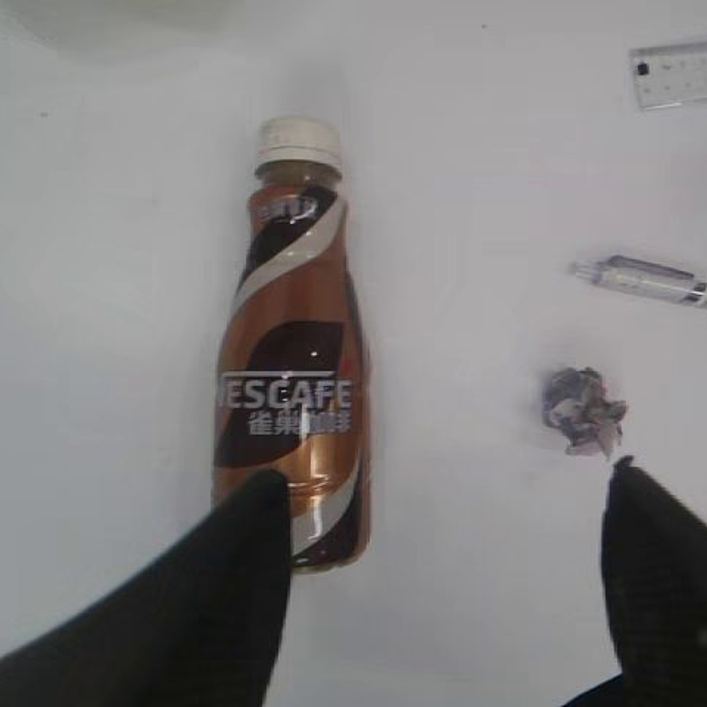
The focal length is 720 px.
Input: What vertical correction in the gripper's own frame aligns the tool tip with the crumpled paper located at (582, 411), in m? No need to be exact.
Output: down: 0.07 m
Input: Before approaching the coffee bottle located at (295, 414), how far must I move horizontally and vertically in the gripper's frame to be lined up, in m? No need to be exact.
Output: left: 0.05 m; down: 0.04 m
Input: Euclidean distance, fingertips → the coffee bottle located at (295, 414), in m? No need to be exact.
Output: 0.14 m
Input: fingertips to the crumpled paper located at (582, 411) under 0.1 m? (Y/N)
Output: N
